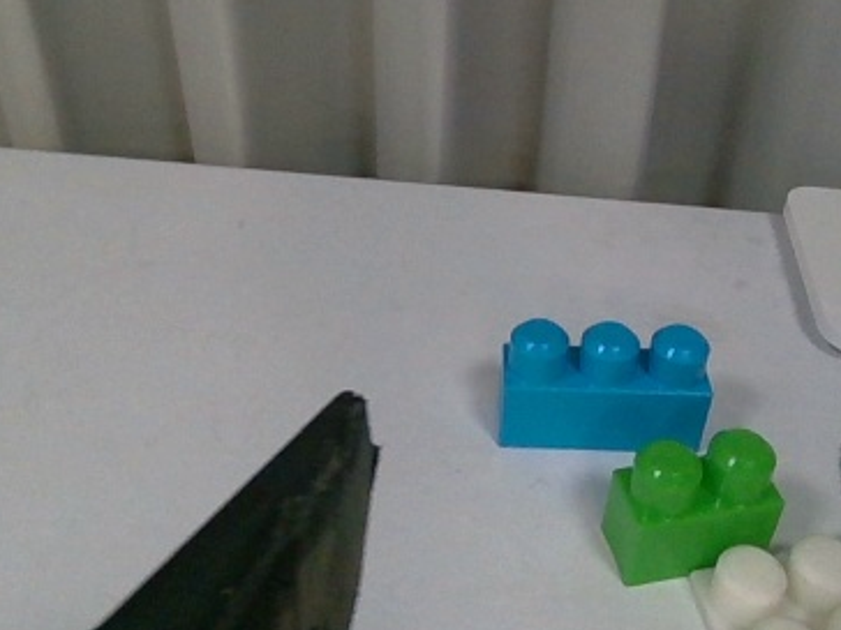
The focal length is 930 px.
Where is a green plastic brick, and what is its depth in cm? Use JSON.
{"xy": [678, 506], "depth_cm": 35.1}
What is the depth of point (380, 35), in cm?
64.1
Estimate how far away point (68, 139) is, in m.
0.702
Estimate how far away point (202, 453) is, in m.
0.428
